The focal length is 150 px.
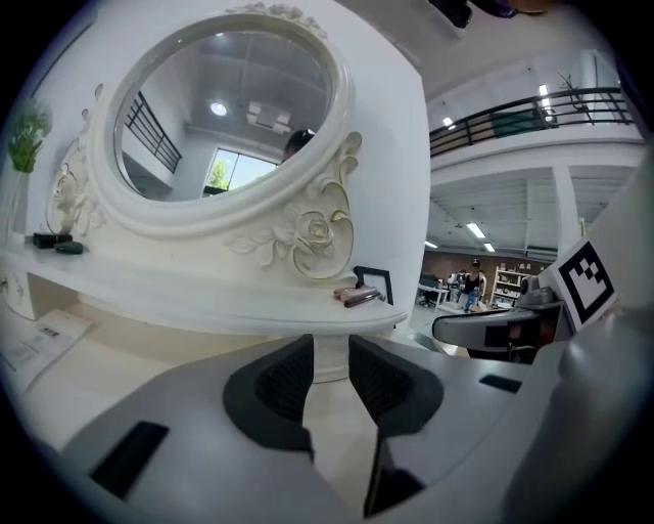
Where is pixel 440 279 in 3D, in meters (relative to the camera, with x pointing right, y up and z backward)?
(3.540, -0.664, -4.267)

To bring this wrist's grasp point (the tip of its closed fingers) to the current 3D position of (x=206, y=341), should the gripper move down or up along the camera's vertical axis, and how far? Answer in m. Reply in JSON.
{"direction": "down", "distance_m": 0.066}

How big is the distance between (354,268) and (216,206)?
291 millimetres

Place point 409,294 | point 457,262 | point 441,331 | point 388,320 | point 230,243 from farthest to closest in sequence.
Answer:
point 457,262
point 409,294
point 230,243
point 388,320
point 441,331

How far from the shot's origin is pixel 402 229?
42.6 cm

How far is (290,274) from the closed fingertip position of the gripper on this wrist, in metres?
0.159

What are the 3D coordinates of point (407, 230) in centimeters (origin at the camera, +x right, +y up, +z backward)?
(23.7, 8.7, -43.8)

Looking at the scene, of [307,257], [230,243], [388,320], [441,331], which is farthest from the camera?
[307,257]

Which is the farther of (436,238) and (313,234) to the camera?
(436,238)

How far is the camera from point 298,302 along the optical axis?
0.182 metres

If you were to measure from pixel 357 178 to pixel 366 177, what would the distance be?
0.100 feet

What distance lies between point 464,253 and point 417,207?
5.032m

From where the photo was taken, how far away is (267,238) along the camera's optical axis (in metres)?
0.227

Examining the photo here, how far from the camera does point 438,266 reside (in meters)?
4.413

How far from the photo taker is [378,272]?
0.384m

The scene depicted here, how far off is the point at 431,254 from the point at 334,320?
569.0 centimetres

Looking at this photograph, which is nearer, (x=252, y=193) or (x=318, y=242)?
(x=252, y=193)

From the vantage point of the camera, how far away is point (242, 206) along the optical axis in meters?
0.192

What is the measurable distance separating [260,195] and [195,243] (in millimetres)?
115

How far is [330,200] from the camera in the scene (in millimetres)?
268

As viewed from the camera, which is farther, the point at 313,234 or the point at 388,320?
the point at 313,234

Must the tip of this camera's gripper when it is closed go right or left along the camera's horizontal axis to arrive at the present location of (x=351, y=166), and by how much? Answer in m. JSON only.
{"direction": "right", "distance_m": 0.035}

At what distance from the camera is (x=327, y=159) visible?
0.795 feet

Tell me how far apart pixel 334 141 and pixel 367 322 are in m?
0.298

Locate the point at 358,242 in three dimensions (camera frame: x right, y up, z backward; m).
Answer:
(0.067, 0.040, -0.355)

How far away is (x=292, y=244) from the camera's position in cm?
24.1

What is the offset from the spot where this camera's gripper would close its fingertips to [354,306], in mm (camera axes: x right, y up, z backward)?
(26, -12, -95)
